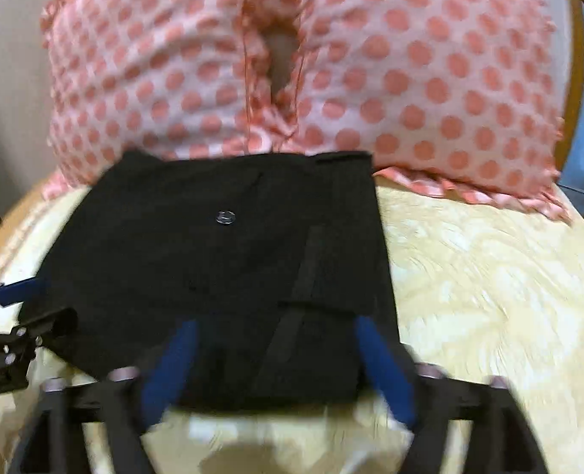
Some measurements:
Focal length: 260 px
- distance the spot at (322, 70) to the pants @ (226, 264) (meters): 0.243
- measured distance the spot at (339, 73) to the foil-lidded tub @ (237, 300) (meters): Foil-lidded tub not found
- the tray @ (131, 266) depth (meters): Tray not visible
